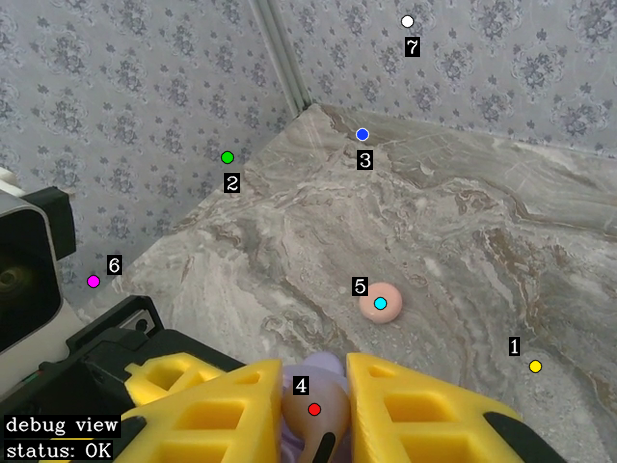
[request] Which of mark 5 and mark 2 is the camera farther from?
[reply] mark 2
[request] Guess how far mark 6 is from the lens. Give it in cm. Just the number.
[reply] 68.2
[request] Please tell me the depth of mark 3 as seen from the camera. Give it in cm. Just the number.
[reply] 69.2
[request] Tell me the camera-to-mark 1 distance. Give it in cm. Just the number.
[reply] 35.4
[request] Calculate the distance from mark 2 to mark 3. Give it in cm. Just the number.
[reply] 29.1
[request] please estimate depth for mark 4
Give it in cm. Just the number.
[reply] 8.0
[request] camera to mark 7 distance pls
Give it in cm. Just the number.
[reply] 56.7
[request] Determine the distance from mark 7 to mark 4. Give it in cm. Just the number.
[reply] 62.2
